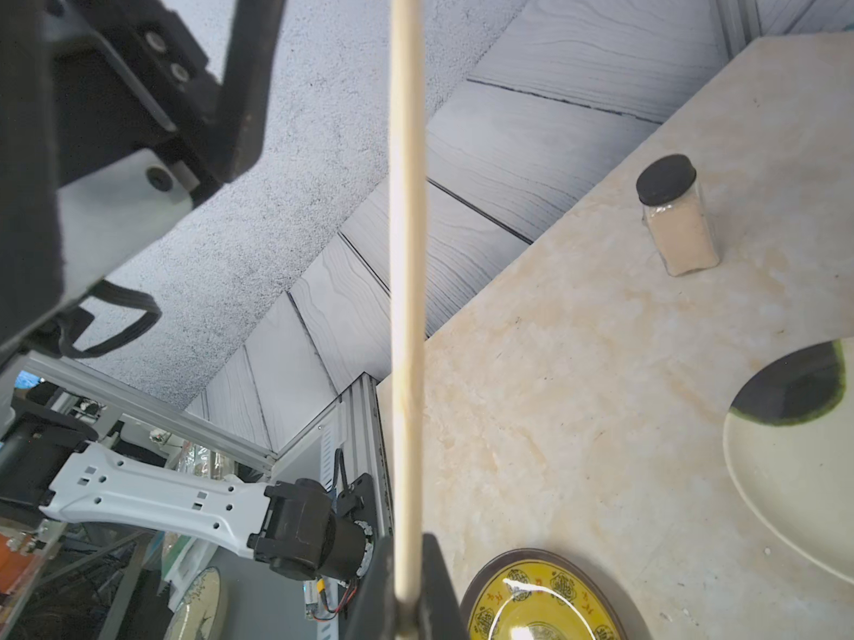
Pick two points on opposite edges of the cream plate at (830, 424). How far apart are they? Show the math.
Real size ≈ 14.0 cm
Edges: (830, 342), (830, 570)
Size in pixels = 570 - 342 = 228 px
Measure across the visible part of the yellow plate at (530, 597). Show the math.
Real size ≈ 12.0 cm
Edges: (465, 594), (601, 594)
Size in pixels = 601 - 465 = 136 px
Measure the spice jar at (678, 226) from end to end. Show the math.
Real size ≈ 10.7 cm
Edges: (660, 158), (690, 270)
Size in pixels = √((690 - 660)² + (270 - 158)²) = 116 px
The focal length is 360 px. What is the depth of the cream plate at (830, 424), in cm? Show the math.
Distance from the camera = focal length · real size / size in pixels = 360 · 14.0 / 228 = 22.1 cm
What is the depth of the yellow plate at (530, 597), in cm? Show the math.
Distance from the camera = focal length · real size / size in pixels = 360 · 12.0 / 136 = 31.8 cm
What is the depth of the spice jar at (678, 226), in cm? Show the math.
Distance from the camera = focal length · real size / size in pixels = 360 · 10.7 / 116 = 33.2 cm
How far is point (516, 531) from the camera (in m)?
0.352
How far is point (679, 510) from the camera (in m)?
0.277
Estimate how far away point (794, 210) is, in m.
0.328
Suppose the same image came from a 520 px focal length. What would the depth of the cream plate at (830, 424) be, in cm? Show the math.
Distance from the camera = focal length · real size / size in pixels = 520 · 14.0 / 228 = 31.9 cm
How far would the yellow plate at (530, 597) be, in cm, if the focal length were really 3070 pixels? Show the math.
Distance from the camera = focal length · real size / size in pixels = 3070 · 12.0 / 136 = 270.9 cm
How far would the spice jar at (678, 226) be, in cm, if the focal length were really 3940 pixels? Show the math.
Distance from the camera = focal length · real size / size in pixels = 3940 · 10.7 / 116 = 363.4 cm
